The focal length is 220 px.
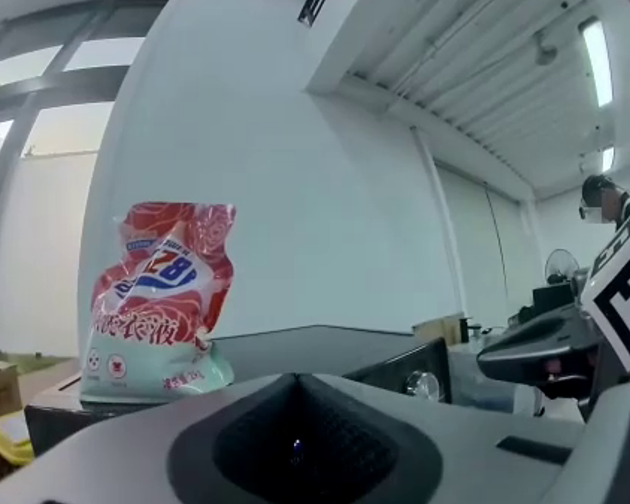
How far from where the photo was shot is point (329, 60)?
4.219 feet

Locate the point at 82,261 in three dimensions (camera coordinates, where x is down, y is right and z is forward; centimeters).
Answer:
(2.6, -96.5, 67.4)

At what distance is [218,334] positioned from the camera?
0.877 metres

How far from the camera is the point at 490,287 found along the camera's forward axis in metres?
2.521

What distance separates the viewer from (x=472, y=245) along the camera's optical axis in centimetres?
245.6

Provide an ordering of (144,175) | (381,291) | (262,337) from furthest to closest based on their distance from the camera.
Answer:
(381,291) → (144,175) → (262,337)

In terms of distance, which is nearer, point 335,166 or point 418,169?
point 335,166

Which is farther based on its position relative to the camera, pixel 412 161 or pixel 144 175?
pixel 412 161

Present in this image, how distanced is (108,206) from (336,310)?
4.017 ft

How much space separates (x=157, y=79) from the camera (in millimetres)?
1015

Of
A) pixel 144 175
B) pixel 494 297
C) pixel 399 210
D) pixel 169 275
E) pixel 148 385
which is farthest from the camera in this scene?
pixel 494 297

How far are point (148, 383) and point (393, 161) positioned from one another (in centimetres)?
198.5

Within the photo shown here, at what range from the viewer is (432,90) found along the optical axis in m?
1.885

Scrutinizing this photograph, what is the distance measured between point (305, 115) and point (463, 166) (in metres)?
2.460

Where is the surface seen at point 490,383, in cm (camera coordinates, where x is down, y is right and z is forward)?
(79.0, 110.1, 109.0)

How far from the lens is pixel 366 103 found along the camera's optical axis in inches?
70.26

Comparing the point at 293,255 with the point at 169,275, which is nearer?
the point at 169,275

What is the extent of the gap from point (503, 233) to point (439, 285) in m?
2.620

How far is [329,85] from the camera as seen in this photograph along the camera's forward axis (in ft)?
4.921

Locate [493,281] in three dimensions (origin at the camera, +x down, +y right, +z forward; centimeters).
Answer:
(35.1, 236.4, 259.9)

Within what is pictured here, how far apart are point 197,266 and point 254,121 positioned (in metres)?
1.270

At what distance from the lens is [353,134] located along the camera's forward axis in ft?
5.268

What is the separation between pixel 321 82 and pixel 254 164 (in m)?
0.915
